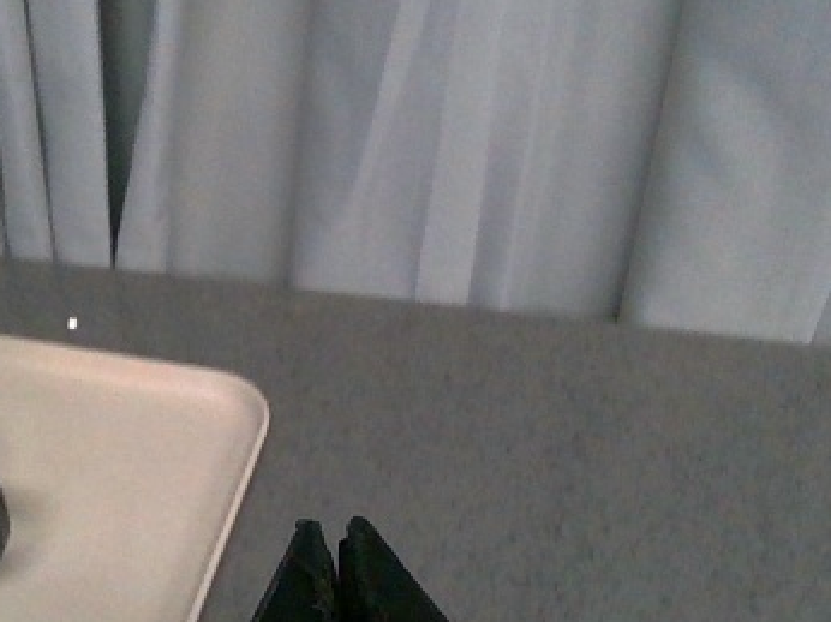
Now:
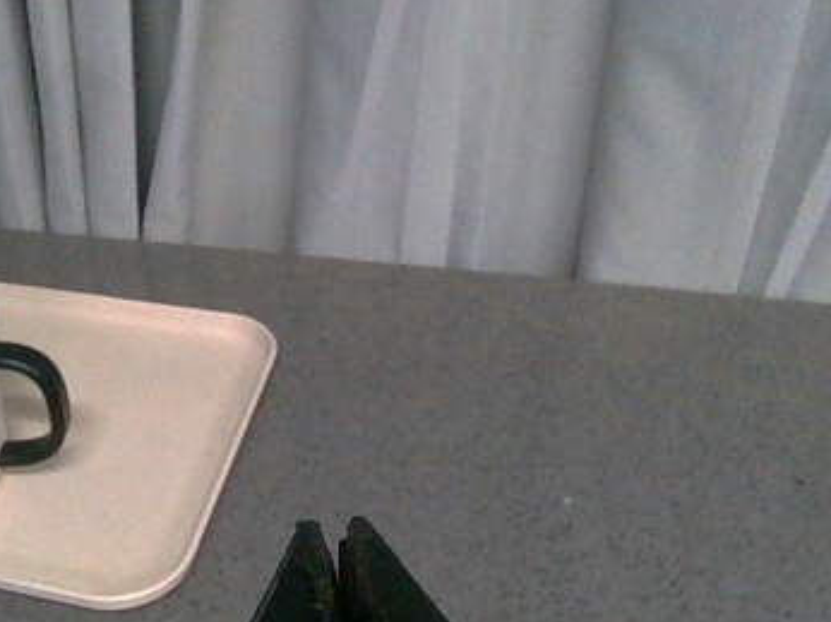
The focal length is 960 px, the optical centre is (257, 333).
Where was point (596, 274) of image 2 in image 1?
[645, 317]
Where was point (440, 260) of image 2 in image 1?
[462, 296]
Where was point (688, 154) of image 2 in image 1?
[765, 185]
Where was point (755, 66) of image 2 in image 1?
out of view
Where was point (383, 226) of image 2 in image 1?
[396, 255]
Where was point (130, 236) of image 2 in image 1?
[102, 262]
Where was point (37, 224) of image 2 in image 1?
out of view
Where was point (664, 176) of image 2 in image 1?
[733, 209]
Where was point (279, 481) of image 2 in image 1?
hidden
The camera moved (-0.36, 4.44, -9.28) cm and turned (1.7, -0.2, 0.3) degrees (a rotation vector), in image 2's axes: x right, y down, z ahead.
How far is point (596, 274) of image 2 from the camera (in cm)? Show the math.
Same point in image 1: (645, 317)
Lens distortion: small
Corrected for the turn = (645, 317) rotated by (-1.7, 0.2, -0.3) degrees = (649, 343)
Shift in y = 343 - 274 = 69 px
Pixels from centre = 343 - 333 = 10 px
Depth = (focal length · move down - pixels from centre · move ahead) / shift = (960 · 4.44 - 10 · (-9.28)) / 69 = (4262.4 - (-92.8)) / 69 = 4355.2 / 69 = 63.1 cm
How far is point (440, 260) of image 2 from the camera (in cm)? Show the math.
Same point in image 1: (462, 296)
Lens distortion: small
Corrected for the turn = (462, 296) rotated by (-1.7, 0.2, -0.3) degrees = (465, 323)
Shift in y = 323 - 260 = 63 px
Pixels from centre = 323 - 333 = -10 px
Depth = (focal length · move down - pixels from centre · move ahead) / shift = (960 · 4.44 - (-10) · (-9.28)) / 63 = (4262.4 - 92.8) / 63 = 4169.6 / 63 = 66.2 cm
